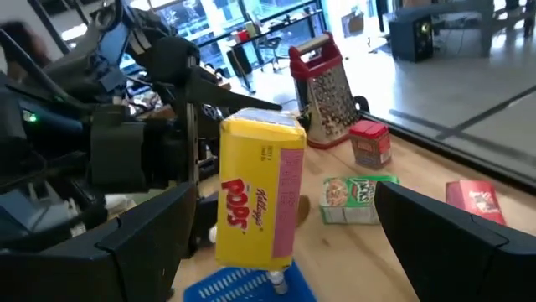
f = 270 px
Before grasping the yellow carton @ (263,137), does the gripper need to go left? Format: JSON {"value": true}
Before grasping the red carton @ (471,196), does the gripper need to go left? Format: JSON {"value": false}
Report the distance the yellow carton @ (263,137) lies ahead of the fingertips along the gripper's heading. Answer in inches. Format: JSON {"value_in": 0.5}
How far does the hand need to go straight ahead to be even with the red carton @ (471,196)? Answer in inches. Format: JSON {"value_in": 5.3}
